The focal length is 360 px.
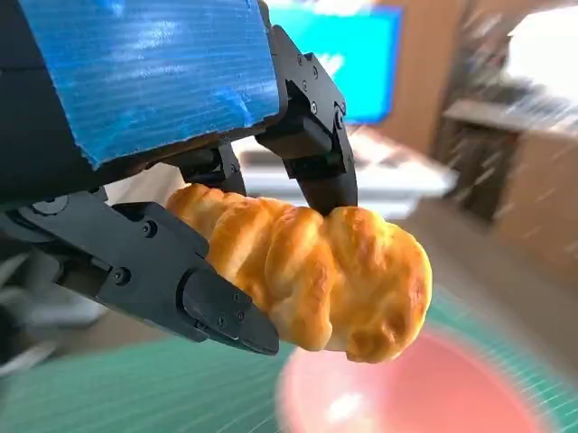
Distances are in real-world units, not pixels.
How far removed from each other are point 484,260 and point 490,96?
4.185 ft

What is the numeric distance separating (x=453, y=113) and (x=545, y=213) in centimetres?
118.4

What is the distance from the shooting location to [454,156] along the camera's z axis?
9.816ft

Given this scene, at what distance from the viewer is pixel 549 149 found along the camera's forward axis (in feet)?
7.122

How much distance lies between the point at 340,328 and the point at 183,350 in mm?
349

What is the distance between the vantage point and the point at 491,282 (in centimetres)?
205.5

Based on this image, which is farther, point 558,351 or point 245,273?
point 558,351

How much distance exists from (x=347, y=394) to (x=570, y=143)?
7.893ft

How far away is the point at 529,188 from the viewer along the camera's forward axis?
2.288 m

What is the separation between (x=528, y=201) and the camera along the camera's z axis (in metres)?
2.290

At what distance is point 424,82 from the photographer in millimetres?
2951

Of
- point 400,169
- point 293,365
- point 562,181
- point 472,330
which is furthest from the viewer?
point 562,181

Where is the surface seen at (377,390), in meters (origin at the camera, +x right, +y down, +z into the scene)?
(0.090, 0.172, 0.354)

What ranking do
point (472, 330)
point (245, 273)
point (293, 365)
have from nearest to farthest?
point (245, 273) → point (293, 365) → point (472, 330)

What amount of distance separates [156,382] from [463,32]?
333.5 centimetres

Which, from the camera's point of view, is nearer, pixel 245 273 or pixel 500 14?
pixel 245 273

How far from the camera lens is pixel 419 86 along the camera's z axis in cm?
296.5

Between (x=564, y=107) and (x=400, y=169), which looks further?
(x=564, y=107)

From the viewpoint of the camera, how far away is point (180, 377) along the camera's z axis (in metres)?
0.391

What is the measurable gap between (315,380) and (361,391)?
0.060 m

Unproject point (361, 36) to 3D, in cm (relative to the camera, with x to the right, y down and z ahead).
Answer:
(19.5, -48.2, 92.9)

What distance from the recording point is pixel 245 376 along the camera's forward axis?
401 mm

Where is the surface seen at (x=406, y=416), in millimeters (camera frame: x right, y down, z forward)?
(115, 191, 340)
